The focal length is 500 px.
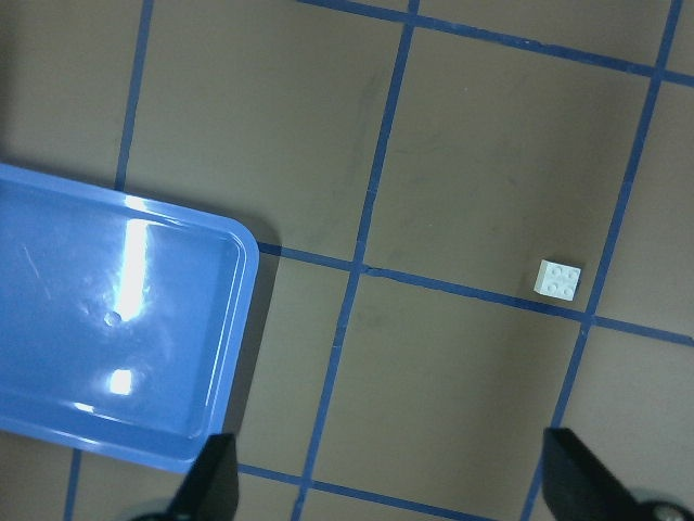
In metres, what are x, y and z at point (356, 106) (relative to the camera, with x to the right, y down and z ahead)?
(0.007, -0.146, 0.480)

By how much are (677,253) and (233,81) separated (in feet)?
1.509

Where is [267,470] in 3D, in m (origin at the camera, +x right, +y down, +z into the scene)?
(-0.087, 0.224, 0.537)

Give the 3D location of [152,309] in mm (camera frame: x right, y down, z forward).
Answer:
(-200, 50, 513)

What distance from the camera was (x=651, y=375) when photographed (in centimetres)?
51.0

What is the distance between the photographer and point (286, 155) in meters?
0.488

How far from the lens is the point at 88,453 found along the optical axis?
540 mm

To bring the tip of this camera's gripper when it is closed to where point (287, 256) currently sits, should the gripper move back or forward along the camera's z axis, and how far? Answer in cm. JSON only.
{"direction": "forward", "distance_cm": 34.2}

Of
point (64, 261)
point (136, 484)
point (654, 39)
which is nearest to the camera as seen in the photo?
point (654, 39)

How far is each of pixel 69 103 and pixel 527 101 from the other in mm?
438

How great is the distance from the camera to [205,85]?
1.577ft

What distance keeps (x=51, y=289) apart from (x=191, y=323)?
0.481 ft

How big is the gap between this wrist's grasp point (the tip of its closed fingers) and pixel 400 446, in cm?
39.6

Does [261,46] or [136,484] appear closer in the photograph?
[261,46]

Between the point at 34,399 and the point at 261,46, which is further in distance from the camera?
the point at 34,399

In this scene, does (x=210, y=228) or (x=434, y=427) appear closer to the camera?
(x=210, y=228)

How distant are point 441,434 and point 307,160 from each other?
0.313m

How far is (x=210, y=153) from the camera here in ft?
1.607

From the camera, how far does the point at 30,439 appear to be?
21.23 inches

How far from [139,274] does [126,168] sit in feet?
0.343

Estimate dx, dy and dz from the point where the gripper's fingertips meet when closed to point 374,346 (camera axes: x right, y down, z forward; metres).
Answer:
(0.014, 0.030, 0.353)

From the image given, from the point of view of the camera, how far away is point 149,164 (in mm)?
493

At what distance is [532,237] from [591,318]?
102mm

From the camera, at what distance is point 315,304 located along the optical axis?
50.9cm

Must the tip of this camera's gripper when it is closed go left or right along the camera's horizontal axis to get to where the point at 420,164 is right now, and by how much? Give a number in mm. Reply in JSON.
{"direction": "right", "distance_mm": 57}

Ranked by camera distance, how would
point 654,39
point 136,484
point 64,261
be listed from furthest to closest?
point 136,484 > point 64,261 > point 654,39

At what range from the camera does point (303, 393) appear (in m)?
0.523
